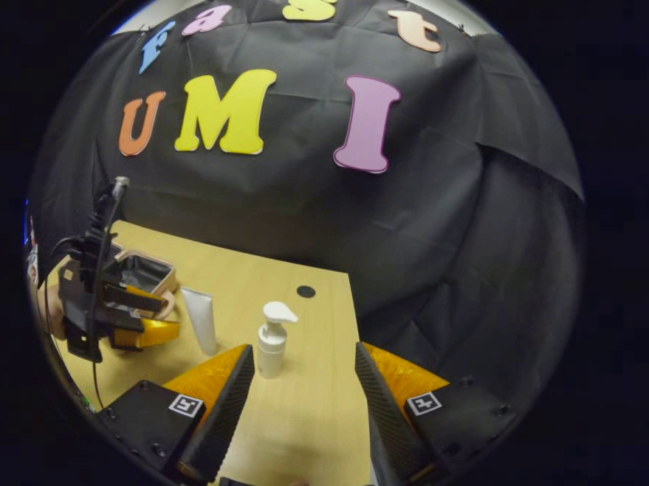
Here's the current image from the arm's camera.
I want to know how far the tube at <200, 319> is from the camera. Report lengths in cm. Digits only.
32.8
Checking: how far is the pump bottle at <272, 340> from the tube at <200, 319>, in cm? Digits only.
12.2
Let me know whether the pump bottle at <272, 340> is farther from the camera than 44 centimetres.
No
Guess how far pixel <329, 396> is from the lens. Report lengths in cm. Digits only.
37.2
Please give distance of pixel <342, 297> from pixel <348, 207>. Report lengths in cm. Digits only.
30.8
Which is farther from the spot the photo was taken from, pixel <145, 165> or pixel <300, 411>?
pixel <145, 165>
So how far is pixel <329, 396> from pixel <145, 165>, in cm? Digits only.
97.3
